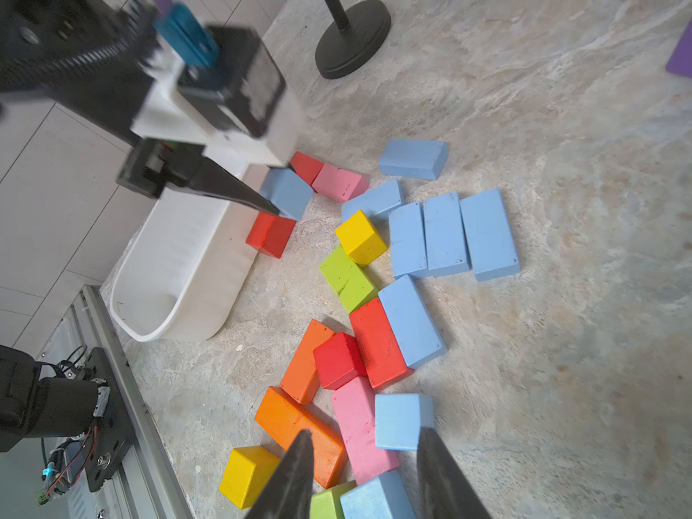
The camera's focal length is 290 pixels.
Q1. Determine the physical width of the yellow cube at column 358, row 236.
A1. 3.1 centimeters

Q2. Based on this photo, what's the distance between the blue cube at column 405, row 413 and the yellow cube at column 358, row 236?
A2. 13.3 centimeters

